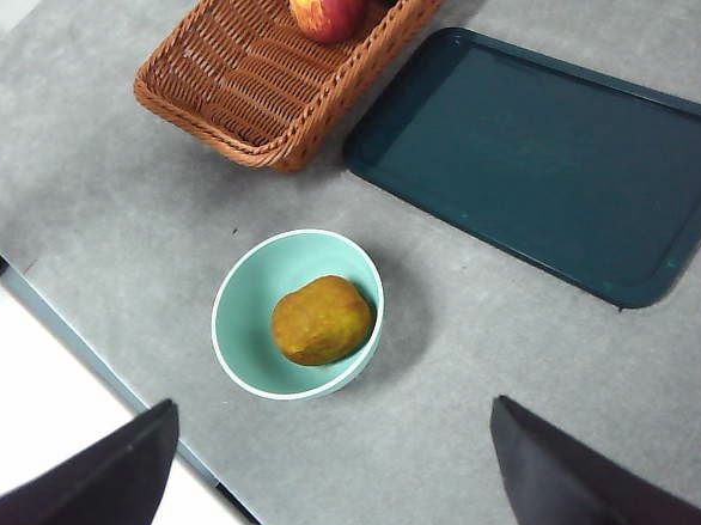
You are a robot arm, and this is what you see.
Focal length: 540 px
In this image, is the bowl at [292, 257] less than 400 millimeters from the tips of the fingers?
Answer: Yes
